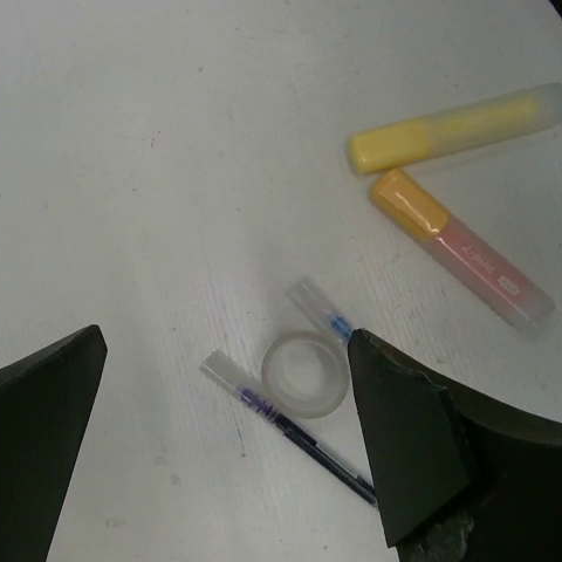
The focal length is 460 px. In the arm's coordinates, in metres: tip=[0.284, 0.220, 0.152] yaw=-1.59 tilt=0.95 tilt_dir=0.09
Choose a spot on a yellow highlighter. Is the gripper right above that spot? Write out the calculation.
Yellow highlighter: pixel (456, 127)
Spot straight below the gripper: (268, 327)
Offset right in the picture: about 0.107 m
Offset up in the picture: about 0.112 m
Picture right, in the arm's axes = (cos(yaw), sin(yaw)) = (cos(-1.59), sin(-1.59)) = (-0.019, -1.000)
Picture up, in the arm's axes = (-sin(yaw), cos(yaw)) = (1.000, -0.019)
Move = offset right * picture right + offset up * picture up = 0.107 * (-0.019, -1.000) + 0.112 * (1.000, -0.019) = (0.110, -0.109) m
Target = tip + move = (0.284, 0.220) + (0.110, -0.109) = (0.394, 0.111) m
Distance to move = sqrt(0.110^2 + (-0.109)^2) = 0.155 m
Lined up (within 0.02 m)? 0.155 >= 0.02, so no
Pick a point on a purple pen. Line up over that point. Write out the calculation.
Purple pen: pixel (292, 427)
Spot straight below the gripper: (268, 327)
Offset right in the picture: about 0.015 m
Offset up in the picture: about -0.061 m
Picture right, in the arm's axes = (cos(yaw), sin(yaw)) = (cos(-1.59), sin(-1.59)) = (-0.019, -1.000)
Picture up, in the arm's axes = (-sin(yaw), cos(yaw)) = (1.000, -0.019)
Move = offset right * picture right + offset up * picture up = 0.015 * (-0.019, -1.000) + (-0.061) * (1.000, -0.019) = (-0.061, -0.014) m
Target = tip + move = (0.284, 0.220) + (-0.061, -0.014) = (0.223, 0.206) m
Distance to move = sqrt((-0.061)^2 + (-0.014)^2) = 0.063 m
Lined up before the move (within 0.02 m)? 0.063 >= 0.02, so no
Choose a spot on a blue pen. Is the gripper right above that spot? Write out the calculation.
Blue pen: pixel (321, 307)
Spot straight below the gripper: (268, 327)
Offset right in the picture: about 0.033 m
Offset up in the picture: about 0.013 m
Picture right, in the arm's axes = (cos(yaw), sin(yaw)) = (cos(-1.59), sin(-1.59)) = (-0.019, -1.000)
Picture up, in the arm's axes = (-sin(yaw), cos(yaw)) = (1.000, -0.019)
Move = offset right * picture right + offset up * picture up = 0.033 * (-0.019, -1.000) + 0.013 * (1.000, -0.019) = (0.012, -0.033) m
Target = tip + move = (0.284, 0.220) + (0.012, -0.033) = (0.296, 0.187) m
Distance to move = sqrt(0.012^2 + (-0.033)^2) = 0.035 m
Lined up (within 0.02 m)? 0.035 >= 0.02, so no
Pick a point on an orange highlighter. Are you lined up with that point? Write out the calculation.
Orange highlighter: pixel (461, 246)
Spot straight below the gripper: (268, 327)
Offset right in the picture: about 0.110 m
Offset up in the picture: about 0.046 m
Picture right, in the arm's axes = (cos(yaw), sin(yaw)) = (cos(-1.59), sin(-1.59)) = (-0.019, -1.000)
Picture up, in the arm's axes = (-sin(yaw), cos(yaw)) = (1.000, -0.019)
Move = offset right * picture right + offset up * picture up = 0.110 * (-0.019, -1.000) + 0.046 * (1.000, -0.019) = (0.044, -0.111) m
Target = tip + move = (0.284, 0.220) + (0.044, -0.111) = (0.328, 0.109) m
Distance to move = sqrt(0.044^2 + (-0.111)^2) = 0.119 m
Lined up (within 0.02 m)? 0.119 >= 0.02, so no
